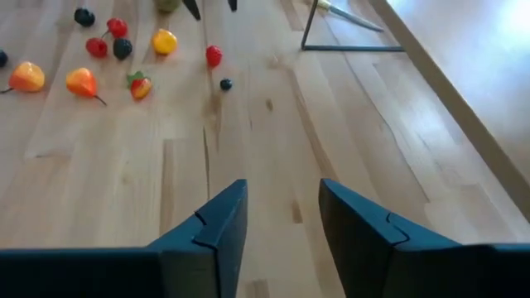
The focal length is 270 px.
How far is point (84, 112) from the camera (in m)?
0.301
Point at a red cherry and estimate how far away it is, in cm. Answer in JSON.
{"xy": [96, 45], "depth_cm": 34.6}
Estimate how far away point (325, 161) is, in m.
0.302
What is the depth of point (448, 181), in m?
0.305
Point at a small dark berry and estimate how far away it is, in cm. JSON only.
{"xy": [122, 46], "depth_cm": 35.0}
